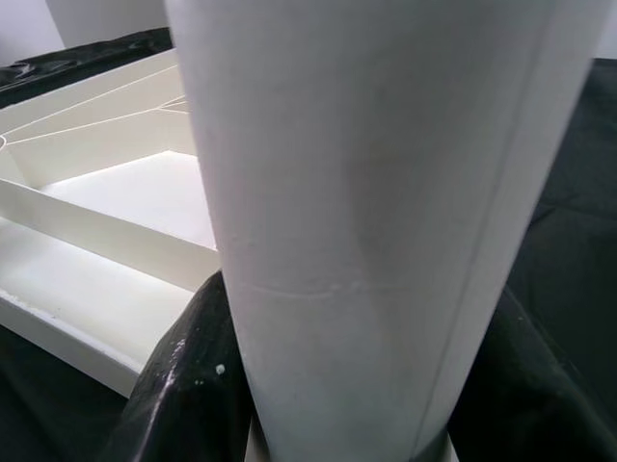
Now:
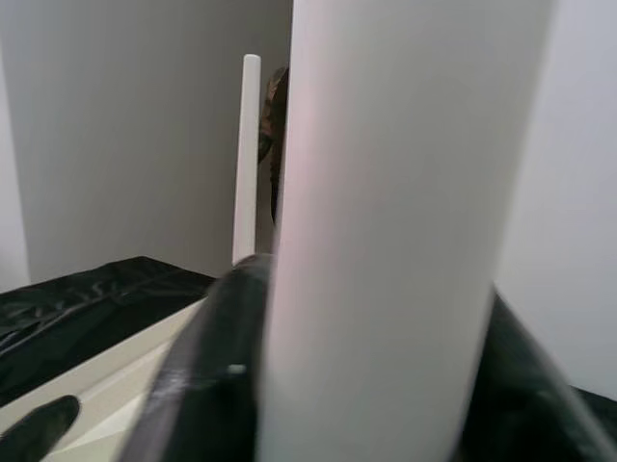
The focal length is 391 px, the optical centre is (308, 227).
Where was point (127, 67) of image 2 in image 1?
out of view
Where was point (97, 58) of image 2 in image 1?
out of view
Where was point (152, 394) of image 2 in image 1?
on the gripper
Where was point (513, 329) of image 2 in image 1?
on the gripper
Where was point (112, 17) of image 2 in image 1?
out of view
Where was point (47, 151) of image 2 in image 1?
out of view
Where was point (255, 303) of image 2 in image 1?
on the gripper
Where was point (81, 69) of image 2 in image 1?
out of view
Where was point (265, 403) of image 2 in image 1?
moved
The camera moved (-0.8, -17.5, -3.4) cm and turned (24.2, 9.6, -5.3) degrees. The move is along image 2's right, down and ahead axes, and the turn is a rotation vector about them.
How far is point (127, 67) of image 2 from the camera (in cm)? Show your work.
In image 1: out of view, so can't triangulate
Estimated depth ~ 87.1 cm
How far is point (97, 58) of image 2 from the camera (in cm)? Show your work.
In image 1: out of view, so can't triangulate
Estimated depth ~ 83.1 cm
